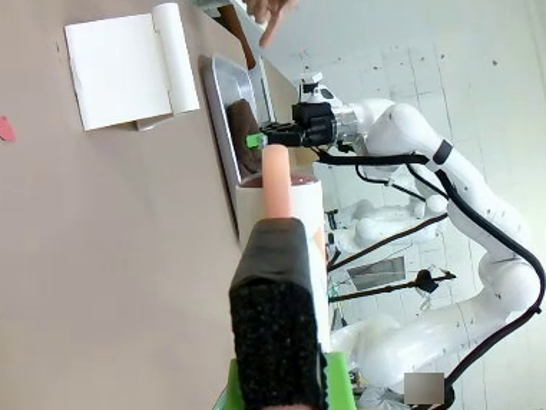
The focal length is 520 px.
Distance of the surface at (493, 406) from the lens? It's about 3.881 metres away.
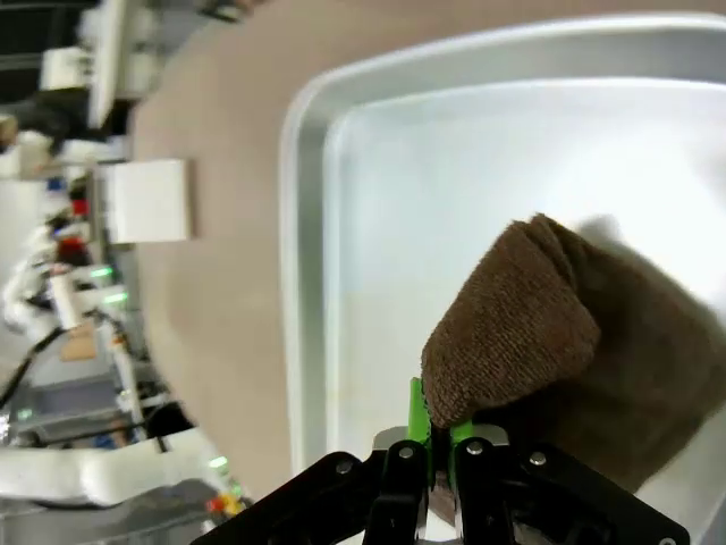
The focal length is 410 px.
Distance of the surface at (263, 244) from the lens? It's about 0.357 metres away.
